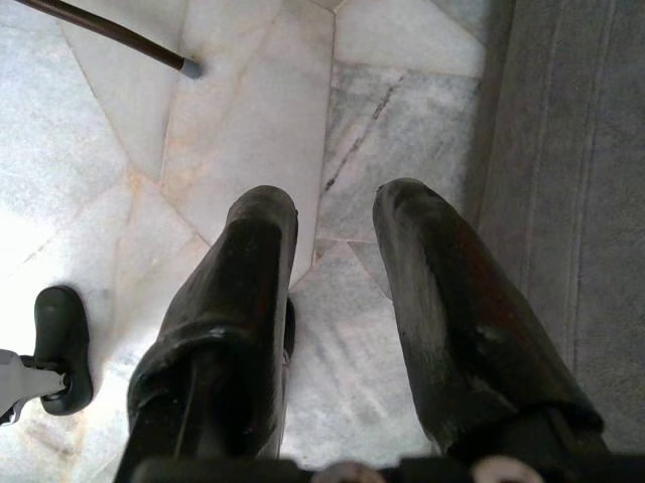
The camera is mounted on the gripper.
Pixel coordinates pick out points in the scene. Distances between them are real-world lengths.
<question>Now find how far the spot at pixel (145, 151) is from the spot at pixel (62, 404).</question>
<answer>Approx. 40.5 centimetres.</answer>
<question>Using depth, how far is the spot at pixel (461, 72) from the spot at pixel (69, 451)?</question>
<answer>Approx. 89.4 centimetres.</answer>
<question>camera to the spot at pixel (477, 21) distance pls</question>
<answer>Approx. 69.8 centimetres.</answer>
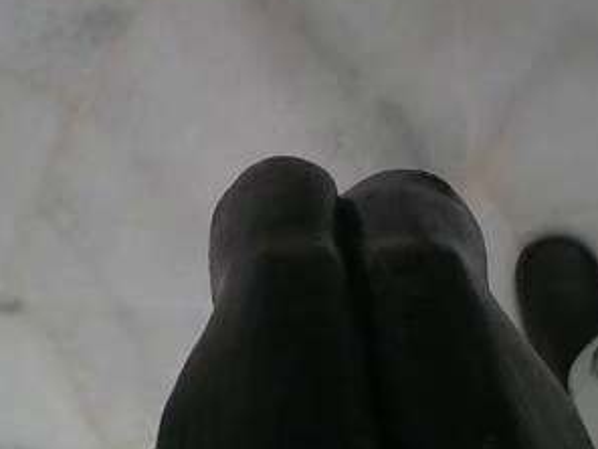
<question>Now find how far the spot at pixel (528, 69) is from the spot at pixel (136, 71).</question>
<answer>Approx. 31.0 centimetres.</answer>
<question>Using depth, how far is the spot at pixel (500, 79) from the spot at pixel (65, 67)?</question>
<answer>Approx. 35.0 centimetres.</answer>
<question>camera to the spot at pixel (500, 79) distance pls</question>
<answer>Approx. 62.4 centimetres.</answer>
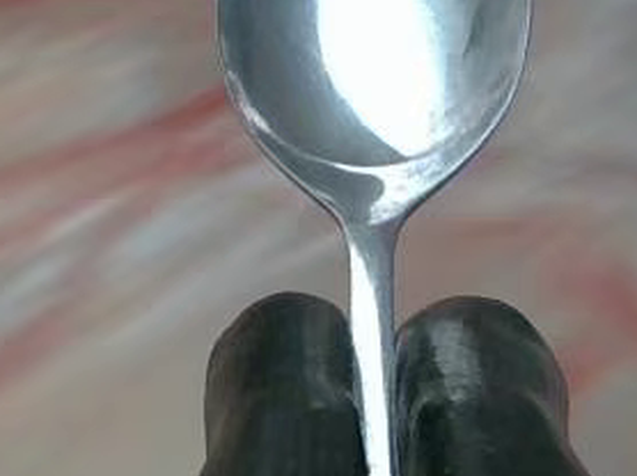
<question>Now find how far the spot at pixel (136, 83) is from the spot at pixel (97, 225).</question>
<answer>Approx. 11.5 centimetres.</answer>
<question>Using depth, how far is the spot at pixel (271, 33) from the spot at pixel (425, 342)?</question>
<answer>Approx. 4.9 centimetres.</answer>
<question>camera to the spot at pixel (37, 419) distance pls</question>
<answer>Approx. 25.0 centimetres.</answer>
